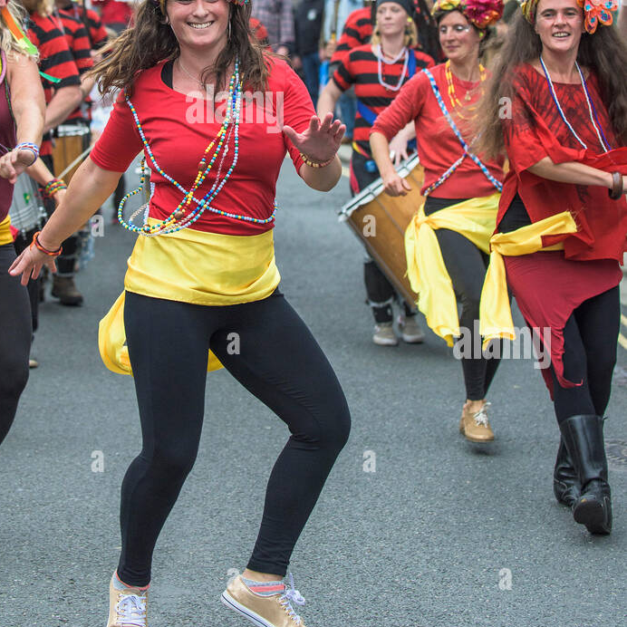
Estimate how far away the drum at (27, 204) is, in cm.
557.0
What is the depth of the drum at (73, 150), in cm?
867.2
